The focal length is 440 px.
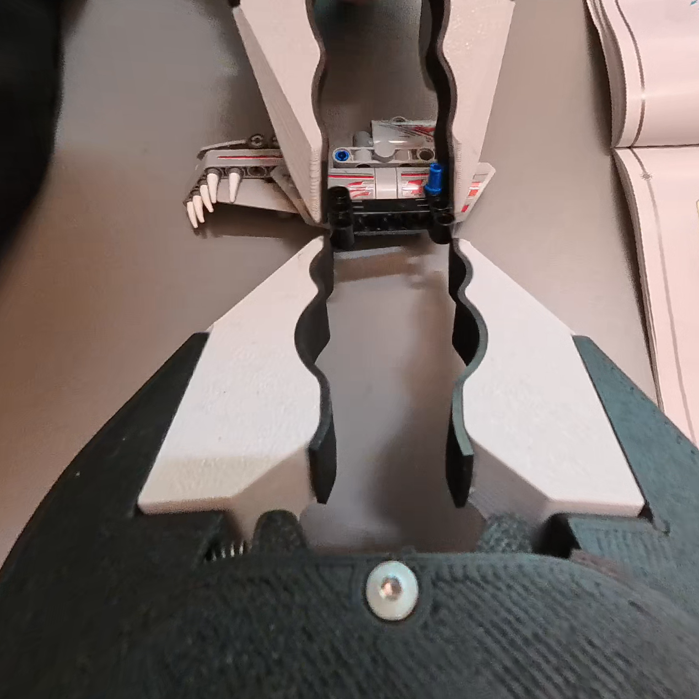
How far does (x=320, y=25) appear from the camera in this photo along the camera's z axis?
7.91 inches

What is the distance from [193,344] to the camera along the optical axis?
0.094 metres

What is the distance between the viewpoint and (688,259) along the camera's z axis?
0.474 feet

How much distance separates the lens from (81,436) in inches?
7.10

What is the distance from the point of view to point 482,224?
0.549 ft

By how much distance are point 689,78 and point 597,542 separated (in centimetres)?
18.2

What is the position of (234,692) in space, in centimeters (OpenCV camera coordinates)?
(-1.0, 3.2, 5.0)

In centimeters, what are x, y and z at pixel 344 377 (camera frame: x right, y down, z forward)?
(0.0, 0.8, 16.7)

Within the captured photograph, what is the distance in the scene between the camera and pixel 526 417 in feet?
0.245

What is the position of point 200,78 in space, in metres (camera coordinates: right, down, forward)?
(-0.072, -0.135, 0.206)

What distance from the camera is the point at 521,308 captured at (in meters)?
0.096

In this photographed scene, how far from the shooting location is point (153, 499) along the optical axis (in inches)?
2.74

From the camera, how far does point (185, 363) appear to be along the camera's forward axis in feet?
0.294
